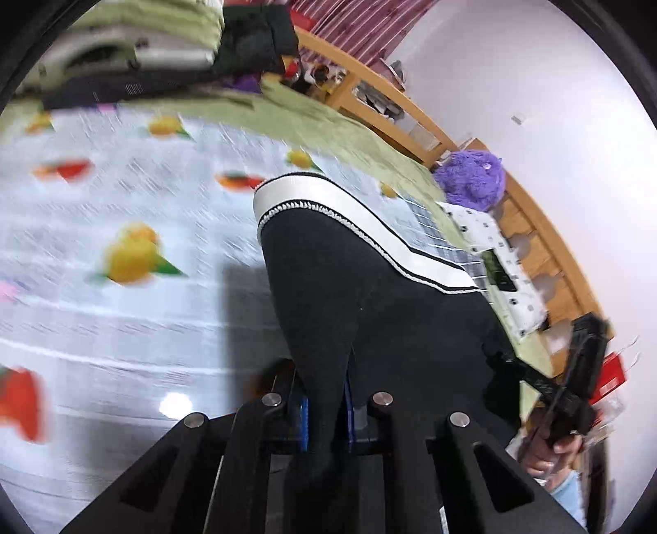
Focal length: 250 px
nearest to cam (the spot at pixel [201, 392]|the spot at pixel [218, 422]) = the spot at pixel [218, 422]
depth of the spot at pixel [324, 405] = 9 centimeters
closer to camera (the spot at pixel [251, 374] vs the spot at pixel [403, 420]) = the spot at pixel [403, 420]
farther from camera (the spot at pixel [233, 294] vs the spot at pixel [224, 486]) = the spot at pixel [233, 294]
